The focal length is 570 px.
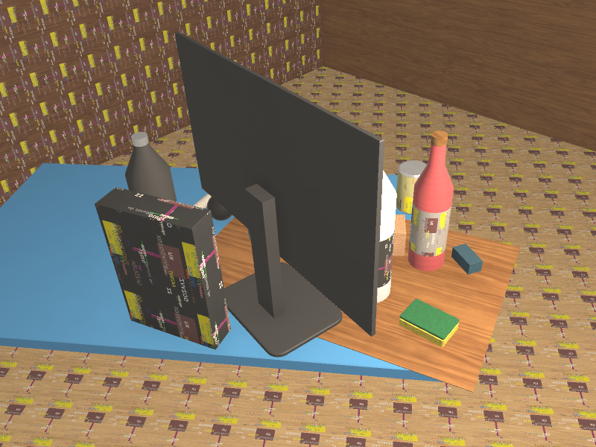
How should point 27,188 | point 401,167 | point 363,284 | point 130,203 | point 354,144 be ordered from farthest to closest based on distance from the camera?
point 27,188 > point 401,167 > point 130,203 > point 363,284 > point 354,144

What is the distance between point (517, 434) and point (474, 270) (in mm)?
995

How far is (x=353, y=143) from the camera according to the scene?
2.347 feet

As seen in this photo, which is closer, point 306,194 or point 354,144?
point 354,144

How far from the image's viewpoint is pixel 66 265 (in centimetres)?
127.9

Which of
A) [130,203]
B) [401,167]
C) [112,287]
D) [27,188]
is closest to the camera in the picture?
[130,203]

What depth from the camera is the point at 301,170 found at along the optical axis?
2.786ft

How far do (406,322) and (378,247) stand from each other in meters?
0.346

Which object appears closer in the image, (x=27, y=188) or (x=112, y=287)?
(x=112, y=287)

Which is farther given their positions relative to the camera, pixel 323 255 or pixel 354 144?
pixel 323 255

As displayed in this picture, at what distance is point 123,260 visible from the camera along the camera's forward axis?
1.024 metres

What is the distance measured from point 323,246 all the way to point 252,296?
0.320 meters

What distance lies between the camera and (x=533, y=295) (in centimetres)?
241.2

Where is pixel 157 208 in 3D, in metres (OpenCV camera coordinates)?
(-0.231, -0.024, 0.943)

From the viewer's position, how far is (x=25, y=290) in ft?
3.995

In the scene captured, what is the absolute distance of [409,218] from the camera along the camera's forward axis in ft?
4.460

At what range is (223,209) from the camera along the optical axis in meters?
1.344

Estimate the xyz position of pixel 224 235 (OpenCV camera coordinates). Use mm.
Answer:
(-171, 29, 1337)

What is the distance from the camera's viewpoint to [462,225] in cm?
282.2

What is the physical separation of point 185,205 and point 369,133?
383 mm

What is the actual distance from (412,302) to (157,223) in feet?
1.647

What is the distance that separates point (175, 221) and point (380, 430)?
52.22 inches

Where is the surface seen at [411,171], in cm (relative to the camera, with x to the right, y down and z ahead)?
(26.1, -11.9, 132.0)
